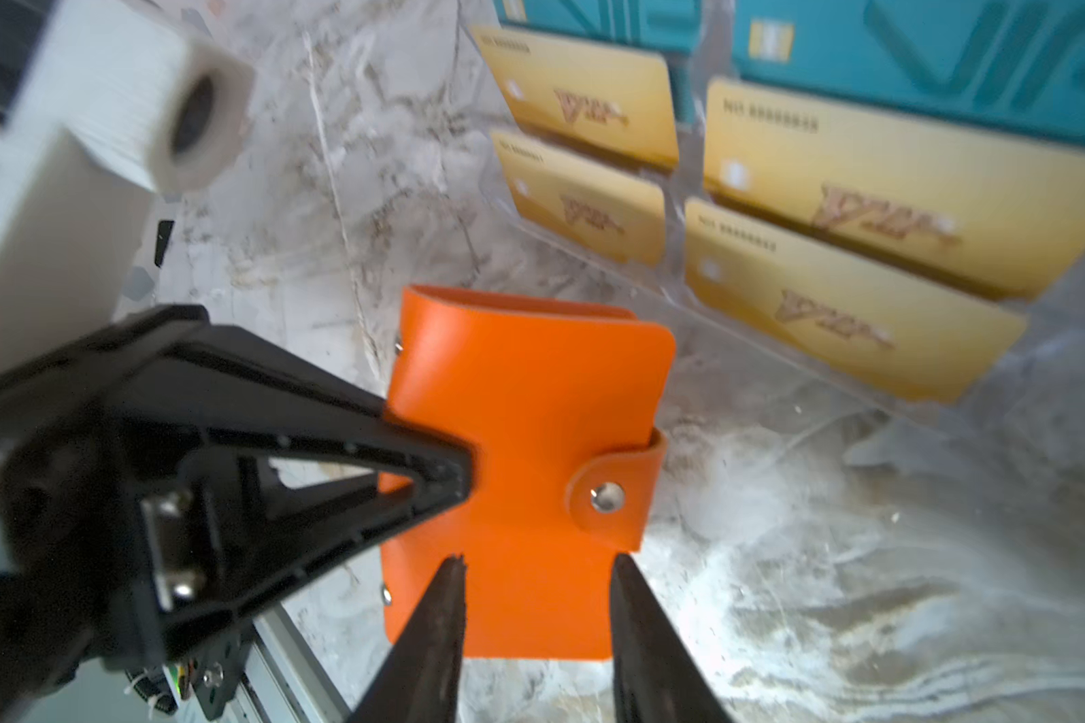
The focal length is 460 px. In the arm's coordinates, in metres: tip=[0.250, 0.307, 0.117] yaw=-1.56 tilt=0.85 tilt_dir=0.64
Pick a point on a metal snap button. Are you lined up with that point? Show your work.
Metal snap button: at (607, 496)
Spot straight below the gripper: (628, 530)
Offset right in the image ≈ -0.003 m
Offset up in the image ≈ 0.010 m
Image right, in the arm's axes = (cos(yaw), sin(yaw)) = (cos(-1.56), sin(-1.56)) = (0.011, -1.000)
Image up, in the arm's axes = (-sin(yaw), cos(yaw)) = (1.000, 0.011)
Move = offset right × image right + offset up × image up = -0.003 × (0.011, -1.000) + 0.010 × (1.000, 0.011) = (0.010, 0.003) m
Goal = tip + move = (0.250, 0.307) + (0.010, 0.003) = (0.260, 0.310) m
Length of the move = √(0.010² + 0.003²) = 0.010 m
Lined up (within 0.02 m)? 0.010 < 0.02, so yes
